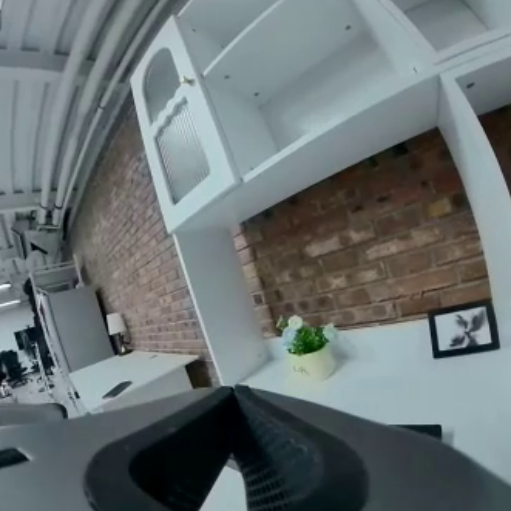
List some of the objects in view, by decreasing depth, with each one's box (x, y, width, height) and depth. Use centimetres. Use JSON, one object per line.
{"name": "white table lamp", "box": [107, 313, 21, 42], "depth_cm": 189.1}
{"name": "white desk", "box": [69, 350, 129, 62], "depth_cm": 104.7}
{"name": "green potted plant", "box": [276, 315, 61, 66], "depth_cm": 56.6}

